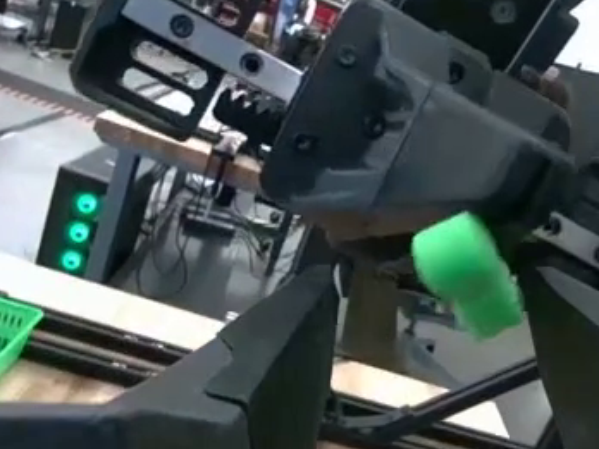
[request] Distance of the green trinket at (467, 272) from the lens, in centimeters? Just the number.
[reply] 9.2
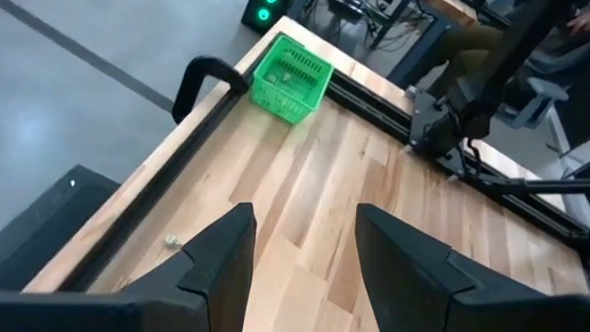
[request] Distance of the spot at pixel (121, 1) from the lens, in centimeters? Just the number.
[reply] 192.4
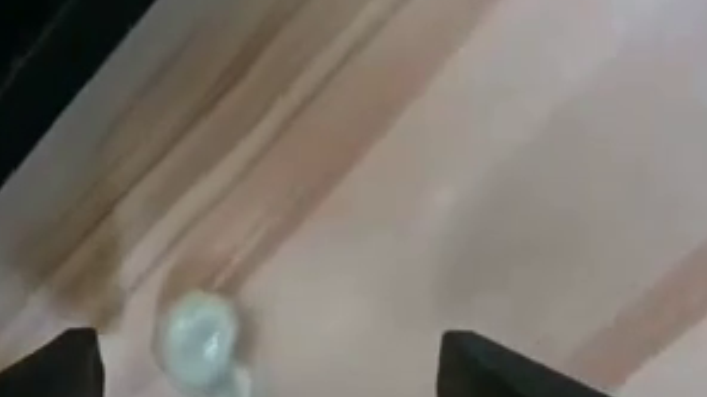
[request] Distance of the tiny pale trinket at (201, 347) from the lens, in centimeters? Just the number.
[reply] 11.3
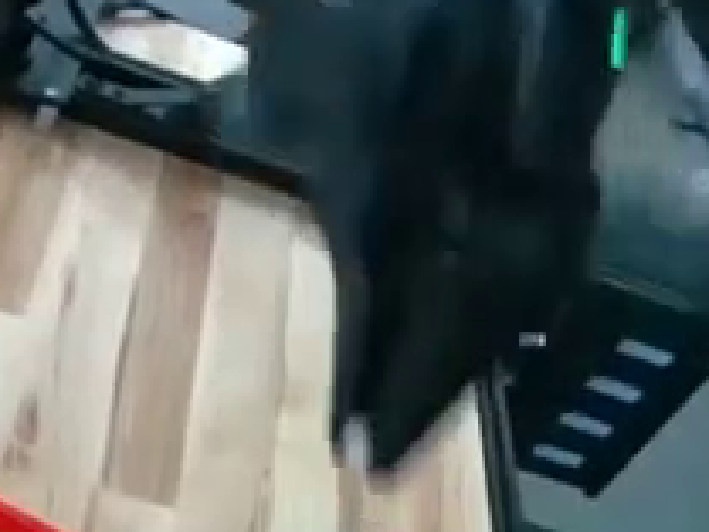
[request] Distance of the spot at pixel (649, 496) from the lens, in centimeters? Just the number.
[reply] 210.9
